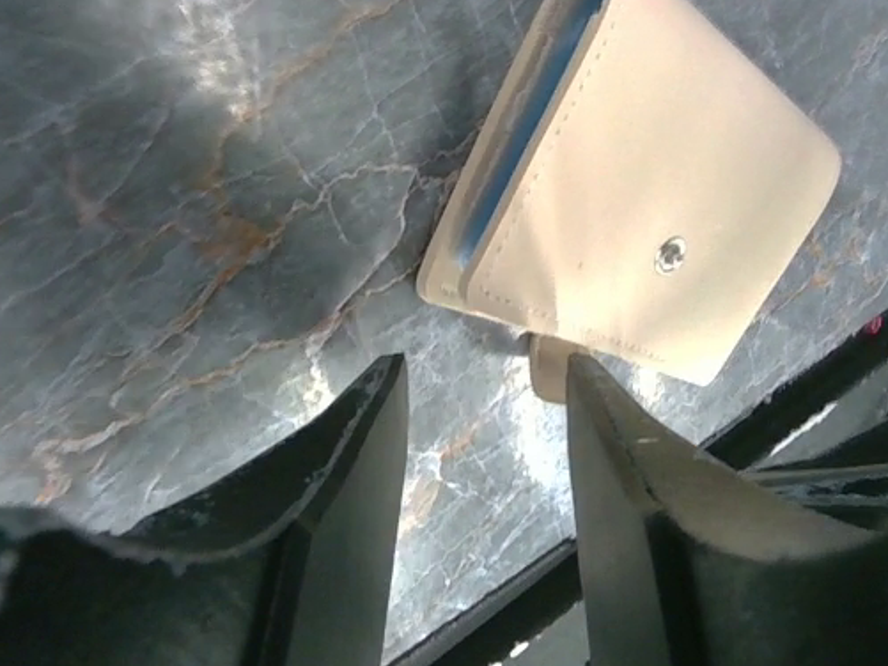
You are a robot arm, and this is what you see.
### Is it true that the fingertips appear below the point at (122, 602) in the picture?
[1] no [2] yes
1

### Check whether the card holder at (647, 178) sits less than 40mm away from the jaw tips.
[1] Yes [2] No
2

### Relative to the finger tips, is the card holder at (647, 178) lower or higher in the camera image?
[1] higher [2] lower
1

